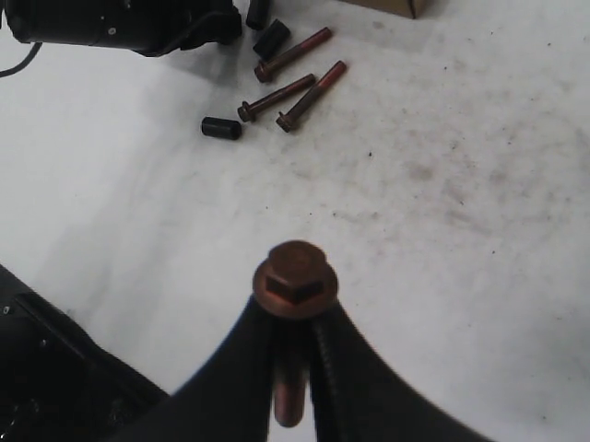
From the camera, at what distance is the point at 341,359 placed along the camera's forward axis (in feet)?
0.274

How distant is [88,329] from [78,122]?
0.745 ft

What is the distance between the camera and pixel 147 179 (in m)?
0.450

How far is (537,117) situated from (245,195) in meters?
0.232

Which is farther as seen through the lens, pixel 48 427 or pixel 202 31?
pixel 48 427

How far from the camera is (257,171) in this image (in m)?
0.396

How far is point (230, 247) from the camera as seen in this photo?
1.293ft

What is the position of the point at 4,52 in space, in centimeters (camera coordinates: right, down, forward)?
(-38.7, -19.6, 60.0)

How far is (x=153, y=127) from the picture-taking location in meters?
0.459

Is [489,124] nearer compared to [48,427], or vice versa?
[489,124]

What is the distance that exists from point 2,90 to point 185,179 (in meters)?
0.337

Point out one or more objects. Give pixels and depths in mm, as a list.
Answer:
- copper bolt (295, 281): 100 mm

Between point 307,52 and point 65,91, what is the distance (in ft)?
1.010

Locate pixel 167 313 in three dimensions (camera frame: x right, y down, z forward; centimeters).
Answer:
(-11.7, 10.2, 41.0)

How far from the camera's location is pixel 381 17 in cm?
37.1

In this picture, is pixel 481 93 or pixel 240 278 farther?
pixel 240 278

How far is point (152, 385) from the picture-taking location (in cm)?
40.2

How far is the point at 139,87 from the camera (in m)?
0.477
